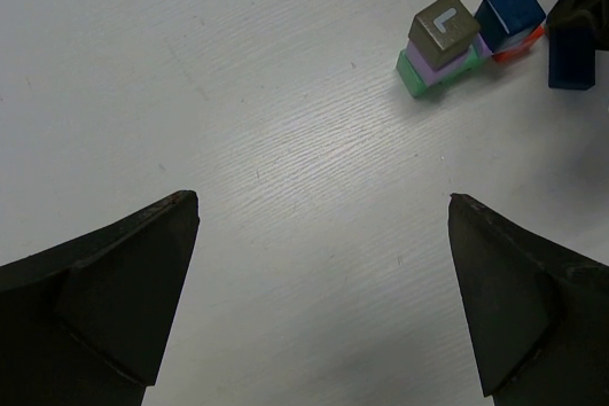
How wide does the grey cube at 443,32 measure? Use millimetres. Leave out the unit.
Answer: 36
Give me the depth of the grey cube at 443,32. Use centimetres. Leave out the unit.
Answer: 26.1
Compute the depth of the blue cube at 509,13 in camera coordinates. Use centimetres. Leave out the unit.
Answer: 27.7
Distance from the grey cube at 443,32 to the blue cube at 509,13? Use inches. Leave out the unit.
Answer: 2.0
